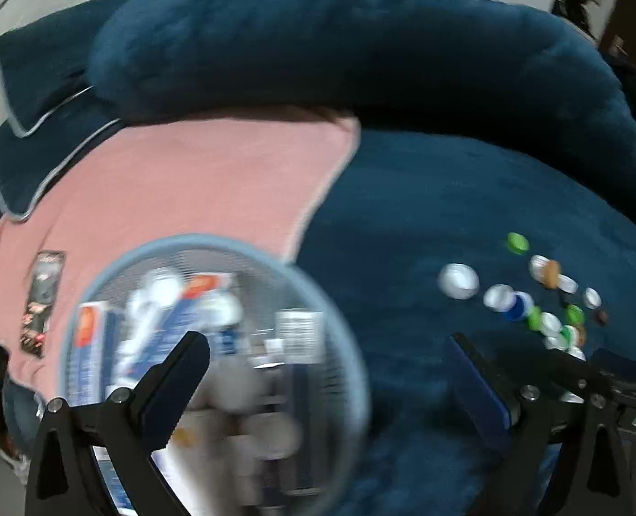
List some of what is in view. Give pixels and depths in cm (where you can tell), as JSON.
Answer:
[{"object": "phone", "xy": [43, 302]}, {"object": "round grey-blue basket", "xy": [329, 311], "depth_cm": 19.8}, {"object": "pink towel", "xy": [183, 189], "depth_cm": 34.9}, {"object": "thick blue rolled duvet", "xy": [329, 43], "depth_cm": 30.8}, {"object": "piped cushion", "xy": [43, 69]}]

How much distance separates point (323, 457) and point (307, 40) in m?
0.47

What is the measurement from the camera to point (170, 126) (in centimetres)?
44.1

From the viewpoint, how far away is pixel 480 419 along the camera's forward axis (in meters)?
0.07

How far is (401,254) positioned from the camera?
12.11 inches

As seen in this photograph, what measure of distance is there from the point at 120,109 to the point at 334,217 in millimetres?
494

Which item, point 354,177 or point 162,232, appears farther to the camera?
point 354,177

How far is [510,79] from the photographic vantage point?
0.956ft

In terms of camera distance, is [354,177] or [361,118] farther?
[361,118]

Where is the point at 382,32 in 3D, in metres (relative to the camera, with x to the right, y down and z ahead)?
(0.084, -0.307, 0.282)

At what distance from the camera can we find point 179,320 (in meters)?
0.18

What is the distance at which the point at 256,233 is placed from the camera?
313mm

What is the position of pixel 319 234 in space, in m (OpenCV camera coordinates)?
(0.002, -0.026, 0.318)

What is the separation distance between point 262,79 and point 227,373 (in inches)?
16.07

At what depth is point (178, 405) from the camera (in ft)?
0.26

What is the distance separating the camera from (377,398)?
228mm

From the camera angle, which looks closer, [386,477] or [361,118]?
[386,477]

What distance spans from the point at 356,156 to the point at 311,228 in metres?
0.16
